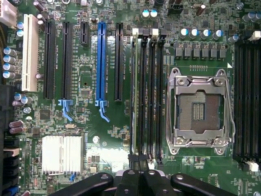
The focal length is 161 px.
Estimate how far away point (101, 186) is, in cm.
8.4
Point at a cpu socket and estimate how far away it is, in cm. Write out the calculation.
Pixel: (201, 111)
Opposite edges: (200, 147), (201, 76)
Size in the image = √((201 − 200)² + (147 − 76)²) = 71 px
Actual size ≈ 8.3 cm
Distance from the camera = focal length × actual size / size in the image = 161 × 8.3 / 71 = 18.8 cm
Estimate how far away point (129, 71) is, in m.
0.193
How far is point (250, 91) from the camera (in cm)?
19.2
